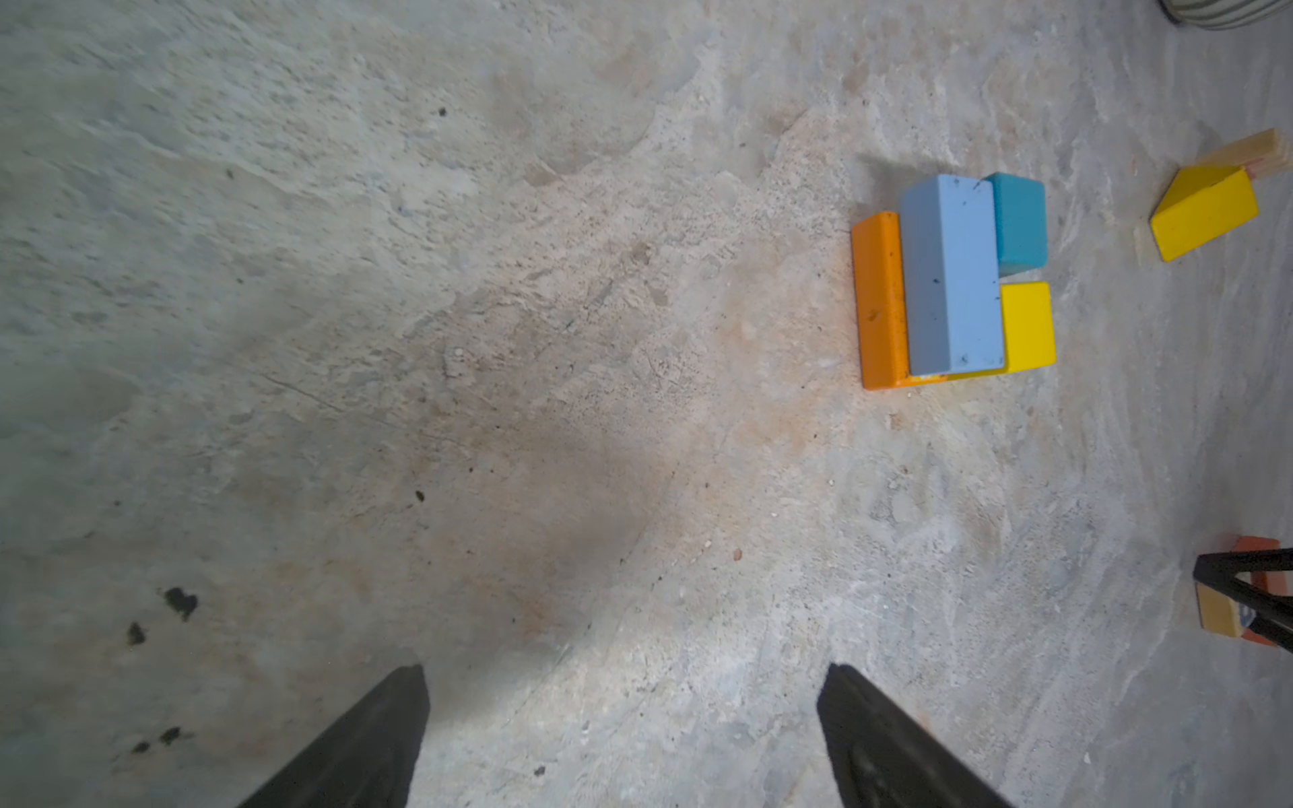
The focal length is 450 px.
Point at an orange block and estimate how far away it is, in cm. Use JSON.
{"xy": [877, 242], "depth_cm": 16.2}
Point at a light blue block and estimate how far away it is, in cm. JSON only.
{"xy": [945, 211], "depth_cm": 14.9}
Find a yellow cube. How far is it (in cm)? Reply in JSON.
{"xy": [1025, 298], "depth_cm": 16.5}
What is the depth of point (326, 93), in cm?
10.6
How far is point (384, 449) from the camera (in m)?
0.110
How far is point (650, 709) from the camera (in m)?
0.137
